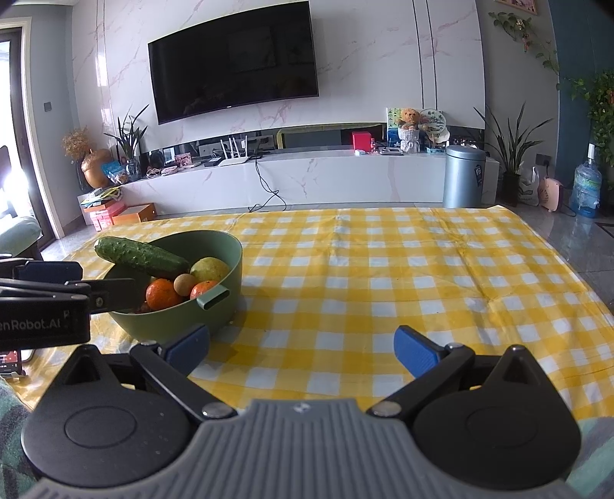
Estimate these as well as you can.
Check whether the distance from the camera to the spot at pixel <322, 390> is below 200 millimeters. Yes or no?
no
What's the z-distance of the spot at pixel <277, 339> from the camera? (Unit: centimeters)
around 31.9 centimeters
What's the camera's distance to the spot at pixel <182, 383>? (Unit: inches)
around 2.6 inches
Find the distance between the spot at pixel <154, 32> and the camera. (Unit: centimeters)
around 149.4 centimeters
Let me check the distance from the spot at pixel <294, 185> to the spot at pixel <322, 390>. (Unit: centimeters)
around 166.5 centimeters
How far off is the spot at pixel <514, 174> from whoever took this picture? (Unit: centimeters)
around 155.0 centimeters
